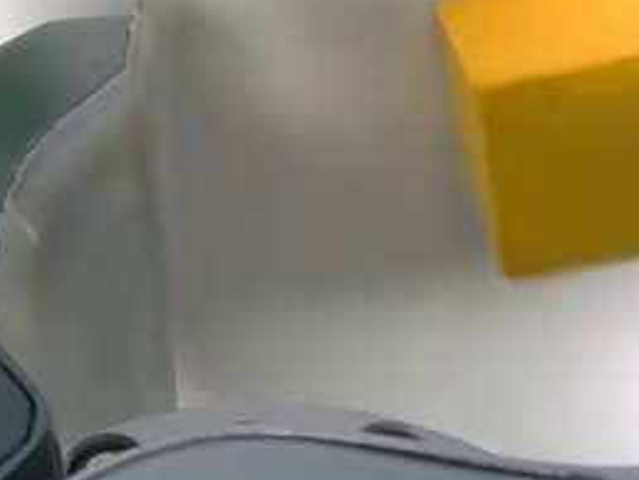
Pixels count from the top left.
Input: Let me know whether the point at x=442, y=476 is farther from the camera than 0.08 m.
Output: no
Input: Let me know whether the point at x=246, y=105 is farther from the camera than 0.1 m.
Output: yes
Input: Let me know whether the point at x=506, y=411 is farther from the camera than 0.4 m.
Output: no
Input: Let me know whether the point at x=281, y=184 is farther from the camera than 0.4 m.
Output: no
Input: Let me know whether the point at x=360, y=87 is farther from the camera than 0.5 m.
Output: no
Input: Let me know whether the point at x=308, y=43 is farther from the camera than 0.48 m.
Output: no
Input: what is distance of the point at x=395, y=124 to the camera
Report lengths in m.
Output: 0.211 m.
